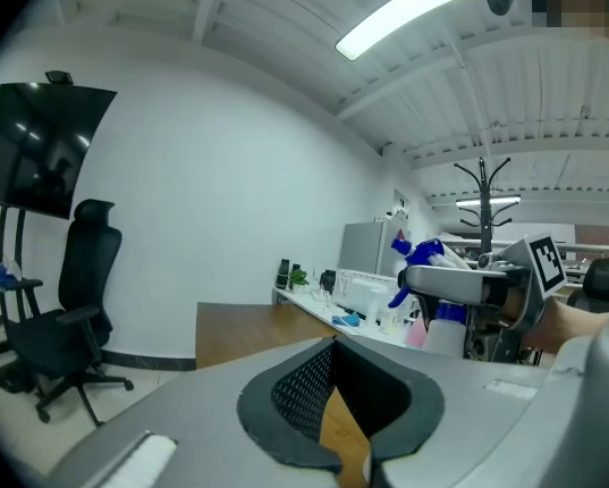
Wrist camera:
Operator: How far is the point at column 286, row 305 located from the point at column 264, row 253? [meters] Return JSON.
Robot: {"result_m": 0.49}
Operator: The point at column 184, row 123 or the point at column 336, row 251, which one's closer? Return JSON.
Robot: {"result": "point at column 184, row 123"}
Operator: Locate a bottle and estimate the distance from the camera (meters). Return JSON.
Robot: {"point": [445, 331], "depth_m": 0.13}
